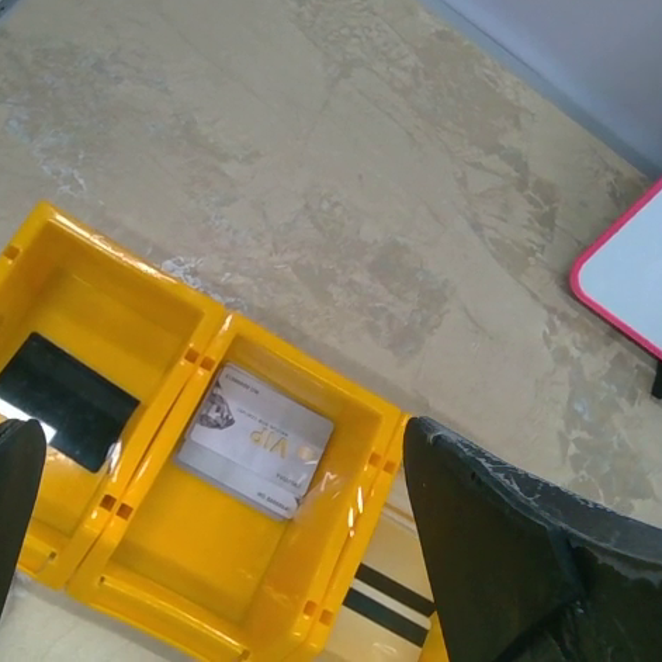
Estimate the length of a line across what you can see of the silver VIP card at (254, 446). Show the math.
Physical span ~ 7.2 cm
Opposite edges: (229, 492), (284, 394)
Span in the image = sqrt((284 - 229)**2 + (492 - 394)**2) = 112 px
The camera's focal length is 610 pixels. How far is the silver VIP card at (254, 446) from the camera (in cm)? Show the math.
Depth = focal length * physical span / span in the image = 610 * 7.2 / 112 = 39.2 cm
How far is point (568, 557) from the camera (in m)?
0.07
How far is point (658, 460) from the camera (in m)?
0.49
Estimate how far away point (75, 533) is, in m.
0.31
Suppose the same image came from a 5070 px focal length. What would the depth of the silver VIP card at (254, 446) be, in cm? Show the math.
Depth = focal length * physical span / span in the image = 5070 * 7.2 / 112 = 325.9 cm
